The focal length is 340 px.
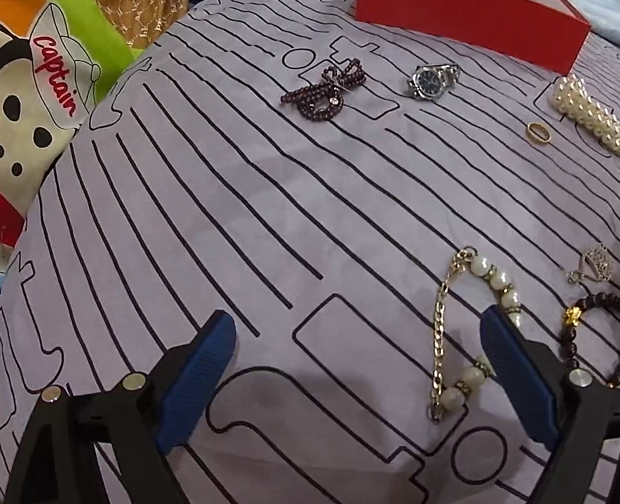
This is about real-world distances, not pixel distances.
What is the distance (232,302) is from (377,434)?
0.270ft

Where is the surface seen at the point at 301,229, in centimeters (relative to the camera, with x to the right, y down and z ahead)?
(-0.4, -1.1, 16.2)

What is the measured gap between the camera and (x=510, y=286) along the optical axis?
13.6cm

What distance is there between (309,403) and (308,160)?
125 mm

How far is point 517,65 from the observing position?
231mm

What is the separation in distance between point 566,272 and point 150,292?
0.21 metres

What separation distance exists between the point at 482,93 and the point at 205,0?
355mm

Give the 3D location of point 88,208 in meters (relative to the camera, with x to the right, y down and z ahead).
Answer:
(-0.137, -0.022, 0.172)

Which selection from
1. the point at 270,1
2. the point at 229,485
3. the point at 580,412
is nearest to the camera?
the point at 580,412

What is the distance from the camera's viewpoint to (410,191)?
16.9 centimetres

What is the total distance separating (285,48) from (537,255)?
0.781 ft

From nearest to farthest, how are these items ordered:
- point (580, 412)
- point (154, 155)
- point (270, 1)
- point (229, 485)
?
point (580, 412)
point (229, 485)
point (154, 155)
point (270, 1)

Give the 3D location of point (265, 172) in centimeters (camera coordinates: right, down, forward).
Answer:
(-2.5, -4.3, 18.0)

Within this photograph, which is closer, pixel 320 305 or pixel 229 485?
pixel 229 485

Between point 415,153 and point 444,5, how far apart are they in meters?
0.18

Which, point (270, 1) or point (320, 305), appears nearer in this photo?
point (320, 305)

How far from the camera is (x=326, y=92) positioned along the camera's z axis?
0.20 m

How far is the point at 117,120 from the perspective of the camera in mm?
207

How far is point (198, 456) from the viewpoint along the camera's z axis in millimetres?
112

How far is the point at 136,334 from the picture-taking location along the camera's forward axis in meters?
0.14

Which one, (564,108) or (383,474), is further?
(564,108)

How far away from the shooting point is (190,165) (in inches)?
7.23

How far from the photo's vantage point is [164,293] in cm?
14.8
